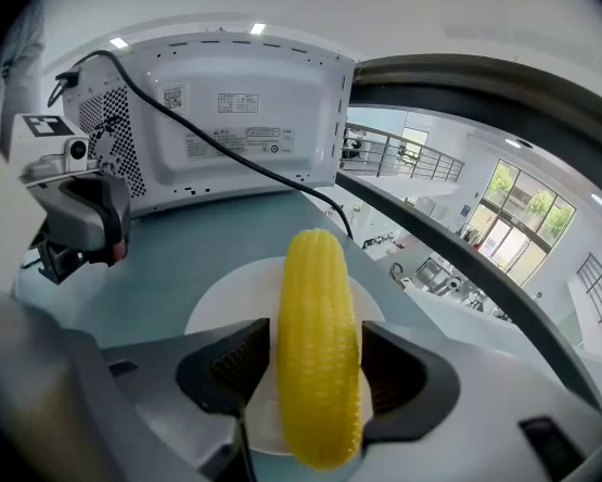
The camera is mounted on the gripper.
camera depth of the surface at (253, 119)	6.7 inches.
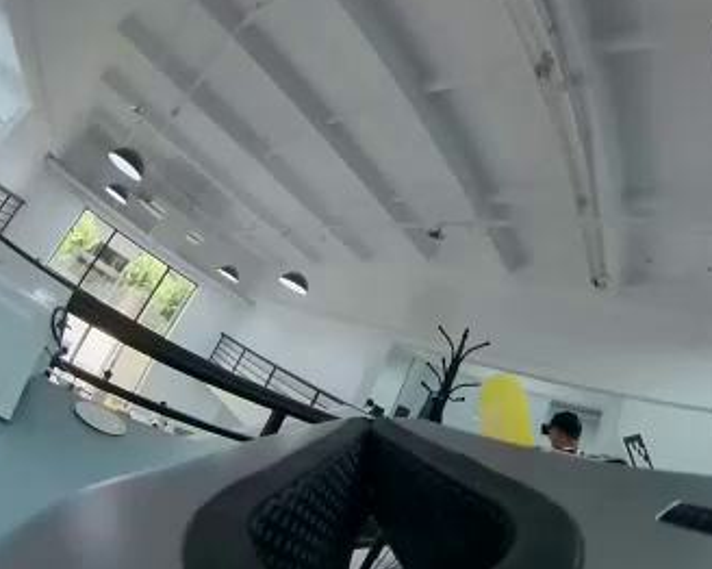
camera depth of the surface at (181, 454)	35.0 inches.
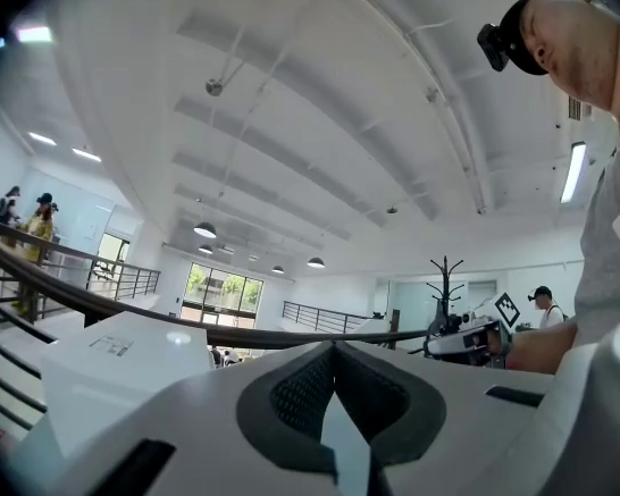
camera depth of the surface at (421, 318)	169.1 inches.
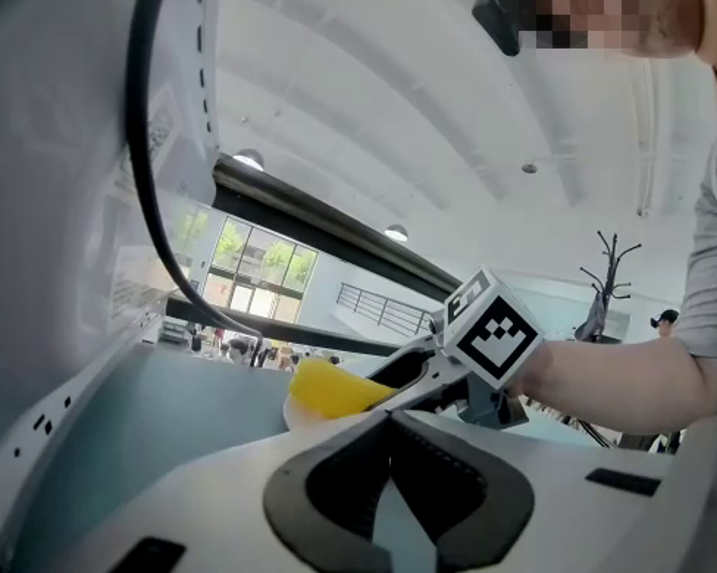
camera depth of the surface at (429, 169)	159.3 inches.
